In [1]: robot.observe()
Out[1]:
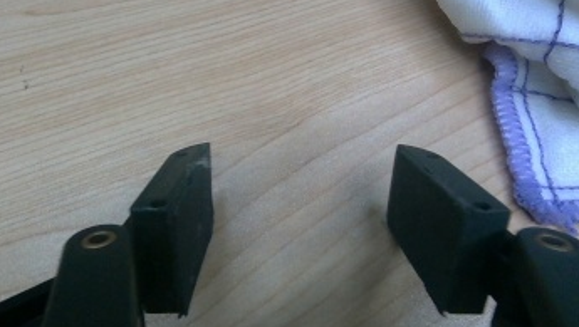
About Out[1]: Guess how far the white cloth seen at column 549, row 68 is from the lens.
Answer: About 12.9 centimetres.
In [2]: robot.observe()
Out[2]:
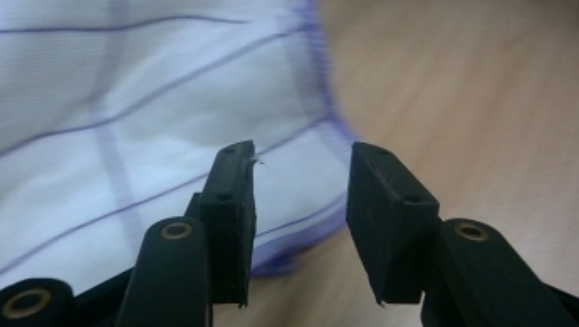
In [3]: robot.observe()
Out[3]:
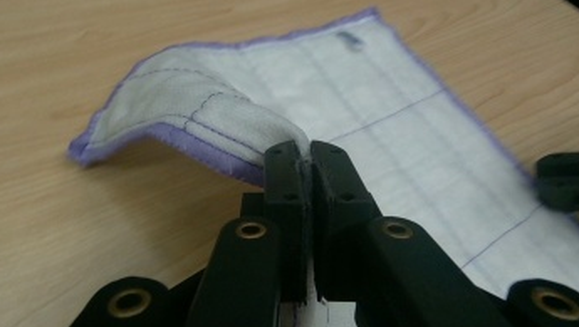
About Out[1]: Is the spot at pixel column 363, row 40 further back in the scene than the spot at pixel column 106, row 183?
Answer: Yes.
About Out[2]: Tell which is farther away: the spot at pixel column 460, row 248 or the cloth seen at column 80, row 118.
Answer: The cloth seen at column 80, row 118.
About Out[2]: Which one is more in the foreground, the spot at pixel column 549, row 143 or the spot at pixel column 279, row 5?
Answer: The spot at pixel column 549, row 143.
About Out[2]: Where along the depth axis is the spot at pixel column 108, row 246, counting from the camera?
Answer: About 13.7 centimetres.
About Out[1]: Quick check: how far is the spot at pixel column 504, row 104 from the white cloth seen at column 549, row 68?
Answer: About 2.1 centimetres.
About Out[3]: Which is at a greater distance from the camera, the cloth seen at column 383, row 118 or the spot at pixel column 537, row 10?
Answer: The spot at pixel column 537, row 10.
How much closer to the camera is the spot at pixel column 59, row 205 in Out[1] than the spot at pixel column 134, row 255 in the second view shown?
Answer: 3.0 centimetres.
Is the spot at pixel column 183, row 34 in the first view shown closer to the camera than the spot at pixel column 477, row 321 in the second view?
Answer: No.
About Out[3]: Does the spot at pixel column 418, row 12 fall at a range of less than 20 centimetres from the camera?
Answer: No.
